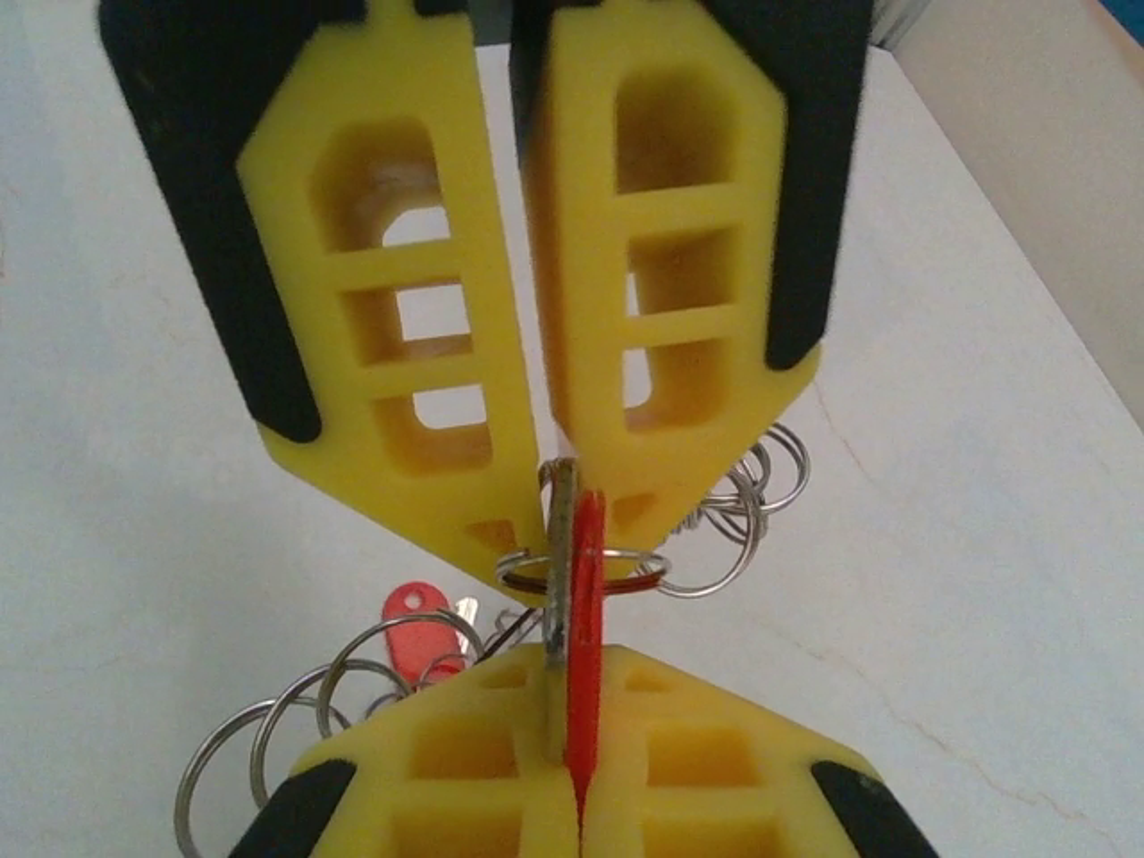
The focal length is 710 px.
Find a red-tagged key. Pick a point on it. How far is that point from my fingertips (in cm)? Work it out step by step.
Where the fingertips would meet: pixel (578, 680), depth ≈ 9.4 cm
Red-tagged key: pixel (585, 612), depth ≈ 6.7 cm
Ahead = object depth − fingertip depth = 6.7 − 9.4 = -2.7 cm
Right of the fingertips ≈ 0.0 cm
Down from the fingertips ≈ -1.6 cm
Distance = √(ahead² + right² + down²) = √((-2.7)² + 0.0² + (-1.6)²) = 3.1 cm
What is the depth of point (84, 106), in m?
0.29
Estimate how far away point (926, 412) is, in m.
0.40
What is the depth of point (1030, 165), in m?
0.60
